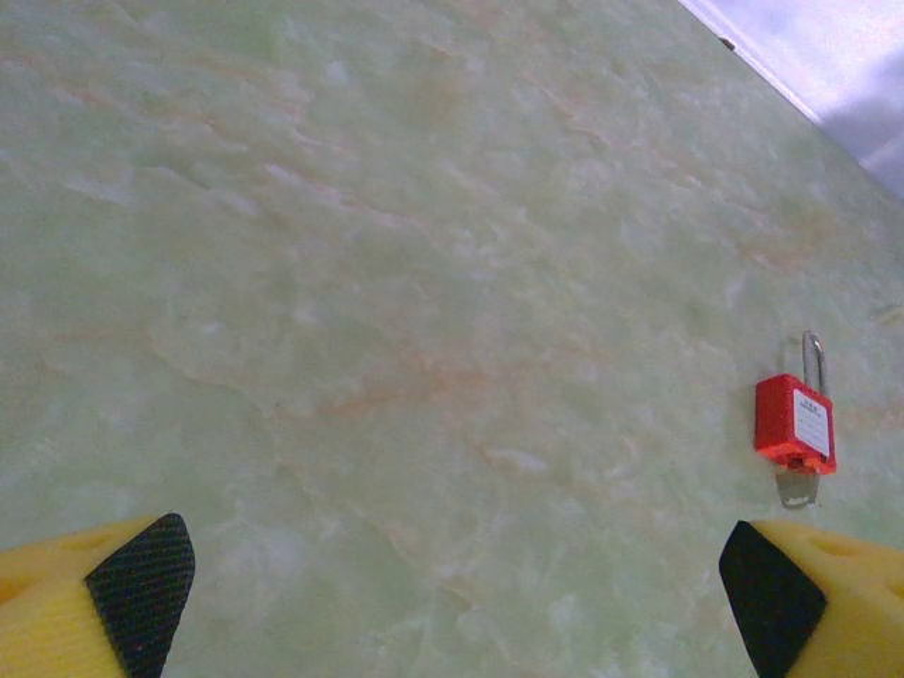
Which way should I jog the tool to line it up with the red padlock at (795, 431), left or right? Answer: Right
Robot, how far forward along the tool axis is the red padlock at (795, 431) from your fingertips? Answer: Approx. 7 inches
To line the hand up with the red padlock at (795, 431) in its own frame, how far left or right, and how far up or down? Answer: Right 7 inches and down 5 inches
